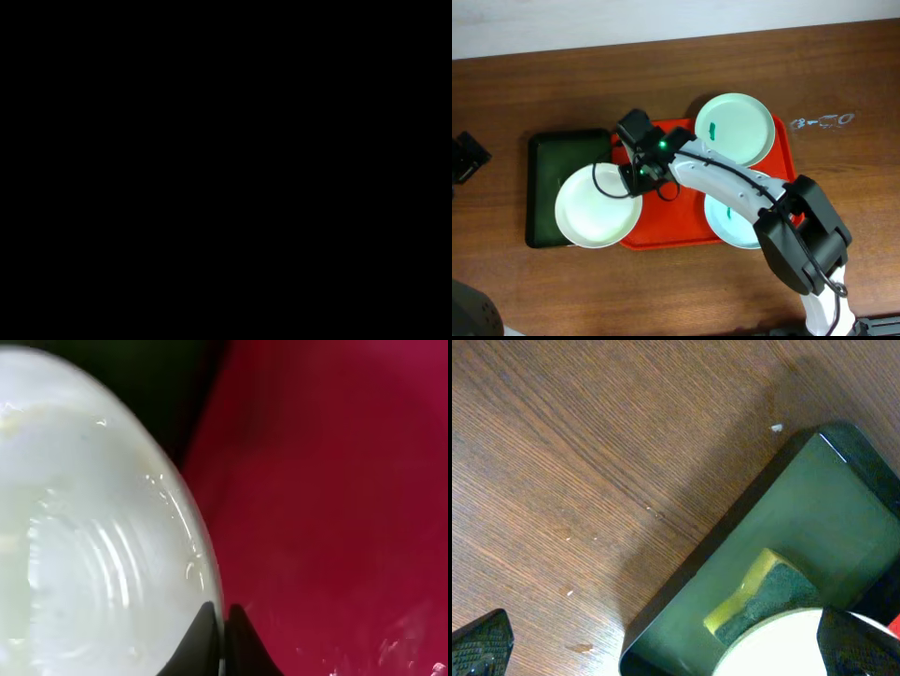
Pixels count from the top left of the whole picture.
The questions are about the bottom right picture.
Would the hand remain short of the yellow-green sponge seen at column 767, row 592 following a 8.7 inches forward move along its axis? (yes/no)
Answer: No.
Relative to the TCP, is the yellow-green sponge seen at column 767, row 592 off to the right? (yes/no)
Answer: Yes.
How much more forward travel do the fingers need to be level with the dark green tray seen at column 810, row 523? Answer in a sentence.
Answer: Along the tool axis, the dark green tray seen at column 810, row 523 sits beyond the tool tip by 7.3 inches.
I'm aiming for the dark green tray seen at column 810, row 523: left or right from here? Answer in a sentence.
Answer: With the gripper as reference, the dark green tray seen at column 810, row 523 sits to the right.
